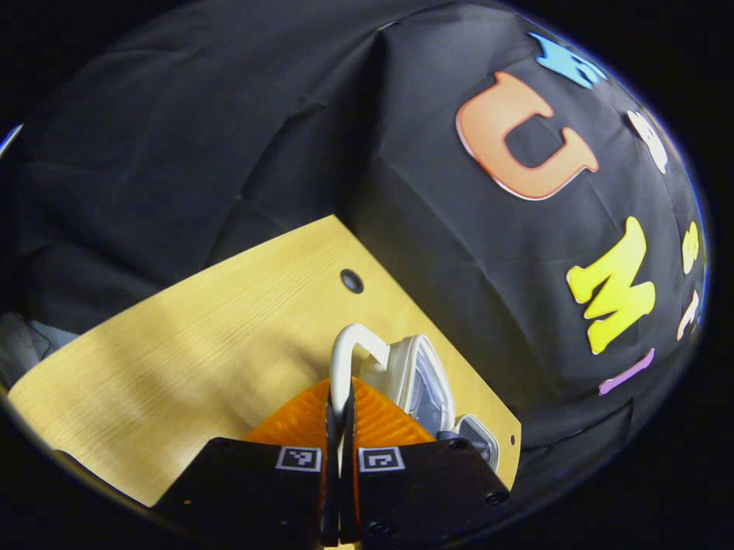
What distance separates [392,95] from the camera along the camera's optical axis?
34.4 centimetres

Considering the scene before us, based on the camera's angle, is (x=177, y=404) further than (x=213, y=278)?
No

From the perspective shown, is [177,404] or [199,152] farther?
[199,152]

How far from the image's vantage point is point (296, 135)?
1.374 feet

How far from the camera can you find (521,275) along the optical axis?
42.1 centimetres

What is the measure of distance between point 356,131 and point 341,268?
0.30 meters

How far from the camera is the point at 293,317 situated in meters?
0.27

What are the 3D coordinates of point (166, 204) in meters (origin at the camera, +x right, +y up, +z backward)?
(-0.436, 0.178, -0.386)

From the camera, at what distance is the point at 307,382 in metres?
0.23

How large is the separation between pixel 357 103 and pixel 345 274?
37.9 cm

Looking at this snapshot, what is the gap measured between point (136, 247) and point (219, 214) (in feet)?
0.80

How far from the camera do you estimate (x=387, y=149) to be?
1.319ft

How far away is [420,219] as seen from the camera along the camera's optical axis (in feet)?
1.46

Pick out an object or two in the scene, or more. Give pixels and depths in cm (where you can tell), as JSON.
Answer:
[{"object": "small clear suitcase", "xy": [422, 380]}, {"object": "wooden desk", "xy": [199, 360], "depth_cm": 15.8}]

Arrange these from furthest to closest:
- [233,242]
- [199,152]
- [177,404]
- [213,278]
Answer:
1. [233,242]
2. [199,152]
3. [213,278]
4. [177,404]

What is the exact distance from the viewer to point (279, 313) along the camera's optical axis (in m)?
0.26

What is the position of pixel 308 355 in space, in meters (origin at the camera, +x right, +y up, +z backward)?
(-0.062, -0.099, -0.250)

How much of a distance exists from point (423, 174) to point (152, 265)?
0.68 meters
